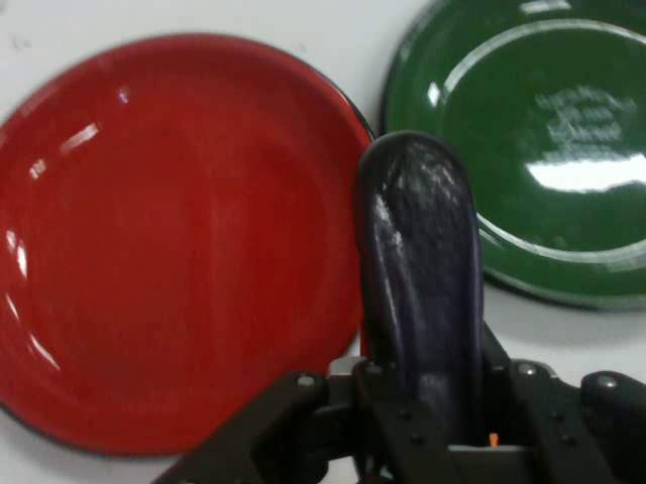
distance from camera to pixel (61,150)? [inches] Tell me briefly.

The estimated depth of pixel (61,150) from the camera is 14.8 inches.

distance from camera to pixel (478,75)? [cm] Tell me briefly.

Pixel (478,75) sits 36.9 centimetres from the camera.

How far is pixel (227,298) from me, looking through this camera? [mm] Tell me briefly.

From the lens, pixel (227,298) is about 340 millimetres away.

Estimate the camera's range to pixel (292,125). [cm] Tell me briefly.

The camera is separated from pixel (292,125) by 36.5 centimetres.

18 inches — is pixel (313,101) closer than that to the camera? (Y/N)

Y

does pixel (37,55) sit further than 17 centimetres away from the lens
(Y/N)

Y

